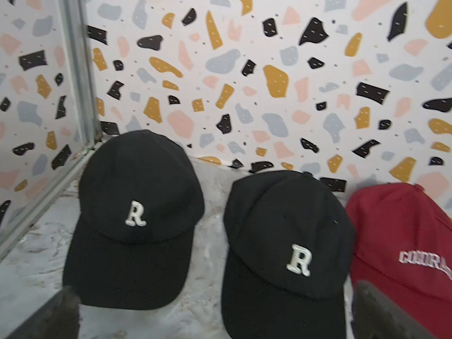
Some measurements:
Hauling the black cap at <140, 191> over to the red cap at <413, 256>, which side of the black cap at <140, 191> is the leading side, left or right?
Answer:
Right
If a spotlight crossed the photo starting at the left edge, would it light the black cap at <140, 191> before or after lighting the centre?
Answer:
Before
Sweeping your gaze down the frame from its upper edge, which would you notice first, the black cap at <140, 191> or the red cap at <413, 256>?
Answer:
The black cap
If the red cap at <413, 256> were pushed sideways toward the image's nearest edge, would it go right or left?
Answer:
Right
